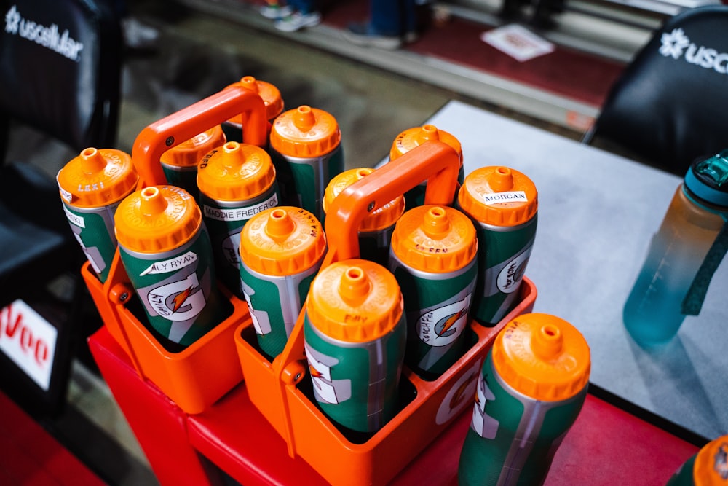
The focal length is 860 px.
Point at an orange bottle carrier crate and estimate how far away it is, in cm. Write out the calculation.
Position in the image: (116, 292)
Edge pixels: (167, 395), (197, 102)
Apparent size = sqrt((197 - 167)**2 + (395 - 102)**2) = 295 px
Real size ~ 28.9 cm
Depth = focal length * real size / apparent size = 860 * 28.9 / 295 = 84.3 cm
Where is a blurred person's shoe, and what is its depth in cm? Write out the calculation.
Position in the image: (370, 37)
Edge pixels: (343, 30), (401, 45)
Apparent size = sqrt((401 - 343)**2 + (45 - 30)**2) = 60 px
Real size ~ 19.6 cm
Depth = focal length * real size / apparent size = 860 * 19.6 / 60 = 280.9 cm
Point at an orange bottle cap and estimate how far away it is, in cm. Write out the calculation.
Position in the image: (542, 357)
Edge pixels: (496, 337), (588, 377)
Apparent size = sqrt((588 - 496)**2 + (377 - 337)**2) = 100 px
Real size ~ 8.0 cm
Depth = focal length * real size / apparent size = 860 * 8.0 / 100 = 68.8 cm
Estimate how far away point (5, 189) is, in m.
1.497
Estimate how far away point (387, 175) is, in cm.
73.3
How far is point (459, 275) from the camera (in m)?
0.731
